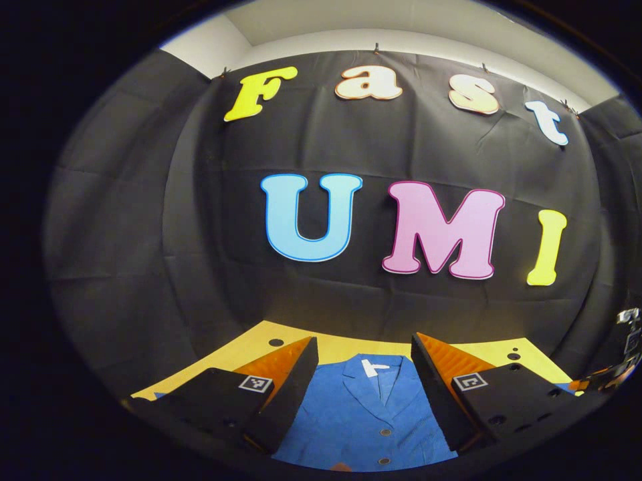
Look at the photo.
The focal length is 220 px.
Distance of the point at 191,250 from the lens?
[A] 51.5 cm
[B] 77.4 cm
B
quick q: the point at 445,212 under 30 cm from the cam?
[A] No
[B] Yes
A
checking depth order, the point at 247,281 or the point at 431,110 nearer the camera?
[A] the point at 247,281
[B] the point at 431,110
B
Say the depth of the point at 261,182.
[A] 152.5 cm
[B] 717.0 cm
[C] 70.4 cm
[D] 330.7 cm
C
